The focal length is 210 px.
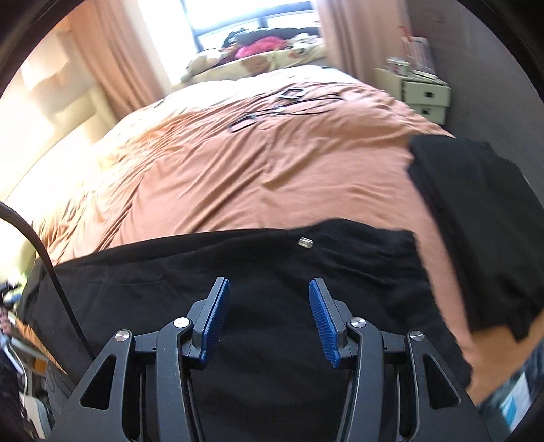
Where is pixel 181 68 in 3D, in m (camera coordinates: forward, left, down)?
(1.215, 0.681, -1.278)

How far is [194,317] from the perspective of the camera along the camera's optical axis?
0.267ft

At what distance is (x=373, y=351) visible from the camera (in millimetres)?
60

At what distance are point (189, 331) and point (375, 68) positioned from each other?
1767 mm

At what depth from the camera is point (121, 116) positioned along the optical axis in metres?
1.291

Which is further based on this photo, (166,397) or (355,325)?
(355,325)

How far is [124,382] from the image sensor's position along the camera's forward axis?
0.043m

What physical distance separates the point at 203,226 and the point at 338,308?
33.5 centimetres

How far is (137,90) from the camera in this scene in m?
1.182

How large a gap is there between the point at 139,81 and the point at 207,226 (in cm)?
161.2

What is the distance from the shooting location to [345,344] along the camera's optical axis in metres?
0.070

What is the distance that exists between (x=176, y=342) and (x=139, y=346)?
0.018m

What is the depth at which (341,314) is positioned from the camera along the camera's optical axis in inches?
3.27

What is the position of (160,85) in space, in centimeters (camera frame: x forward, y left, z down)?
(121.8, 83.0, -112.7)

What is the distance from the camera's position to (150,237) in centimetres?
39.1

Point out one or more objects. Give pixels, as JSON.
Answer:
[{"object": "small metal button", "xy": [305, 242]}, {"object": "bedspread", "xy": [237, 169]}, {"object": "pants", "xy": [237, 272]}]
